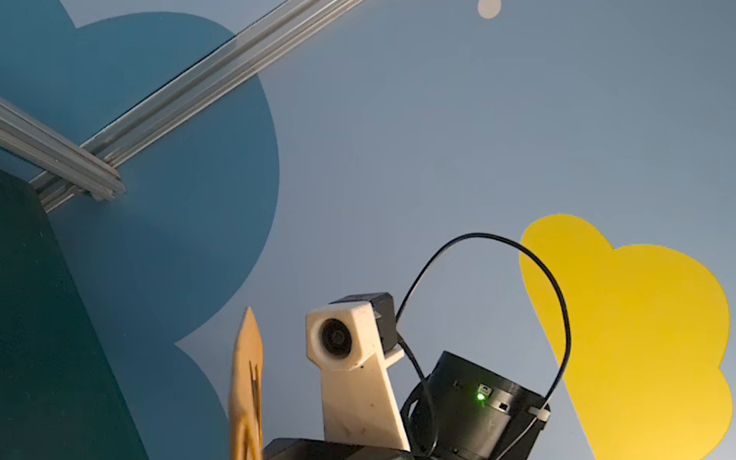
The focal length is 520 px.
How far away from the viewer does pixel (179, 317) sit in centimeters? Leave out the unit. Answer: 64.2
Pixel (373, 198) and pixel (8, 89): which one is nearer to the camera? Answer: pixel (8, 89)
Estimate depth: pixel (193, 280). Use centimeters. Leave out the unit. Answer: 64.9
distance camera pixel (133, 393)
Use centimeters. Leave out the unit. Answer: 62.6
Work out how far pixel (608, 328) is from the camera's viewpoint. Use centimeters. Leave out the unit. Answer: 65.0
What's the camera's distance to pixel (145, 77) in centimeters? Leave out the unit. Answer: 61.6
